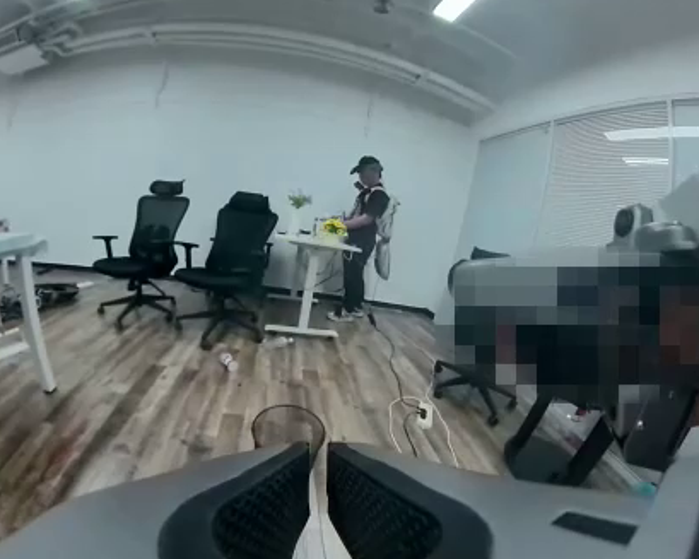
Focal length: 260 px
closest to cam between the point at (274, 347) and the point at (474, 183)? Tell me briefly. The point at (274, 347) is closest.
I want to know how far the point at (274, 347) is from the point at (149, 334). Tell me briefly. Close to 0.88 meters.
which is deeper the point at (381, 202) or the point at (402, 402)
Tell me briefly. the point at (381, 202)
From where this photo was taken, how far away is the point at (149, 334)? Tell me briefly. I'd say 1.42 meters.
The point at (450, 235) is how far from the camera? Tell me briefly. Somewhere near 3.26 meters.
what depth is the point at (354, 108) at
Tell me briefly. 2.76 meters or so.
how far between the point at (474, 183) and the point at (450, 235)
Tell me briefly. 0.70 meters or so.
